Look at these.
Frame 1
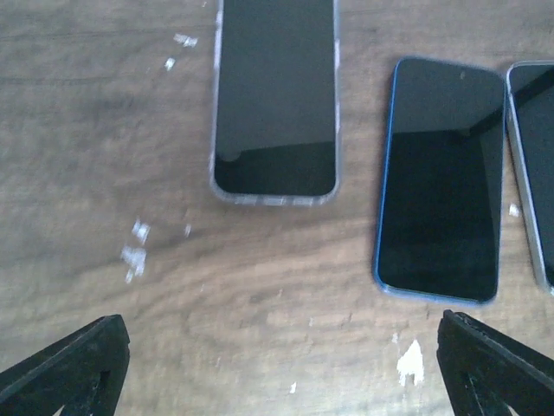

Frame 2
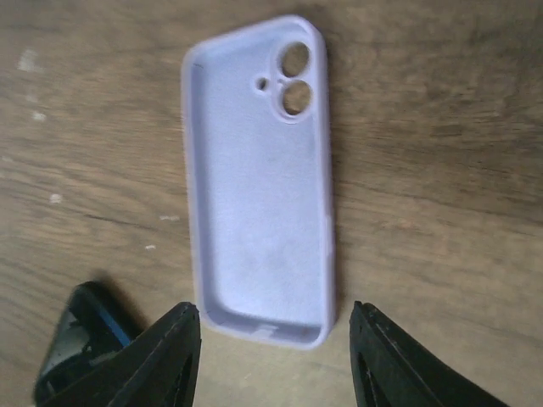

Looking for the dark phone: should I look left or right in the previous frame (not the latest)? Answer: Right
